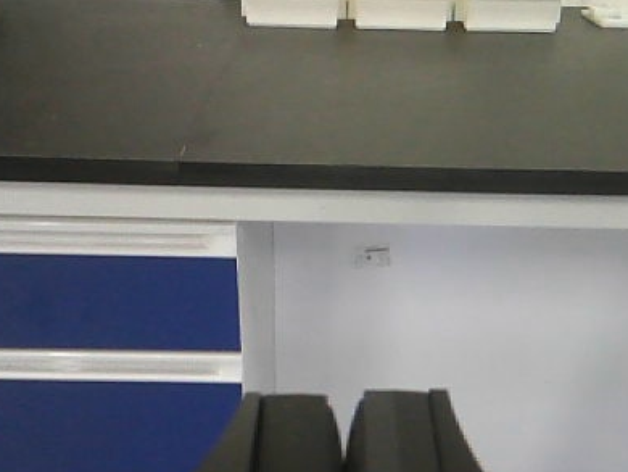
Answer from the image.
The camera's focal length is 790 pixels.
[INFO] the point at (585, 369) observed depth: 120.8 centimeters
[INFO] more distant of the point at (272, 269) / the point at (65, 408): The point at (272, 269)
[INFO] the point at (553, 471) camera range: 130.4 centimeters
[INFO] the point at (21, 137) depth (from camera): 72.6 centimeters
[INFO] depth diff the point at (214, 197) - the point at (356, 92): -16.0 centimeters
